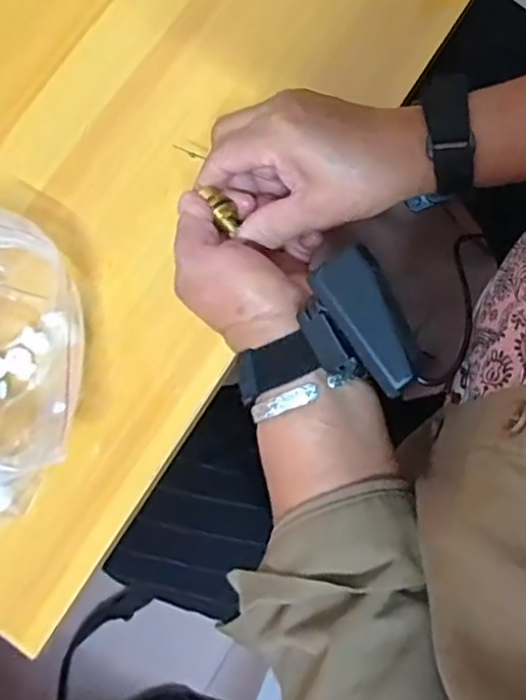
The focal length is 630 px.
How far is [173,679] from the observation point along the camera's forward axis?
94.5 centimetres

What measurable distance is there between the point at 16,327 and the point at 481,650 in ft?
1.116

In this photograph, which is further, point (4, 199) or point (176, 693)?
point (176, 693)

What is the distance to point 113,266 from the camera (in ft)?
1.429

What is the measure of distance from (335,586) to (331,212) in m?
0.176

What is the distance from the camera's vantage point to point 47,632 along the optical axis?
43.6 centimetres

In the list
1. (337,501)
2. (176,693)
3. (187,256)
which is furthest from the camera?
(176,693)

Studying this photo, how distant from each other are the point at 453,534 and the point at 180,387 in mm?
253

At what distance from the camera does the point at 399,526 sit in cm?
29.9

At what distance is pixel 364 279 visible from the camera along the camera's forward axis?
29.3 cm

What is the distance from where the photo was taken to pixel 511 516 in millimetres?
197

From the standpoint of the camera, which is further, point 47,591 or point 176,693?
point 176,693

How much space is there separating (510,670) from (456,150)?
236mm

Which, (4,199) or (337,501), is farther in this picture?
(4,199)

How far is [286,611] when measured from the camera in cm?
29.6

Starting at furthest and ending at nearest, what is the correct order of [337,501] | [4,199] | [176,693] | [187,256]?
1. [176,693]
2. [4,199]
3. [187,256]
4. [337,501]

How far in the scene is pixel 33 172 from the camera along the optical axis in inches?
17.37

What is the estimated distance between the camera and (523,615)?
0.182 metres

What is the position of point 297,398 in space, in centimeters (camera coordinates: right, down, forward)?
(1.9, 2.0, 31.1)

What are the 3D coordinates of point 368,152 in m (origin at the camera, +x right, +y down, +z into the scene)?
(0.057, -0.107, 0.318)

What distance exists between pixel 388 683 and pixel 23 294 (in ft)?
0.997

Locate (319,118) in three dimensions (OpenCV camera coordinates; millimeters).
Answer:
(30, -123, 315)

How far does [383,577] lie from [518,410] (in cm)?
11.1
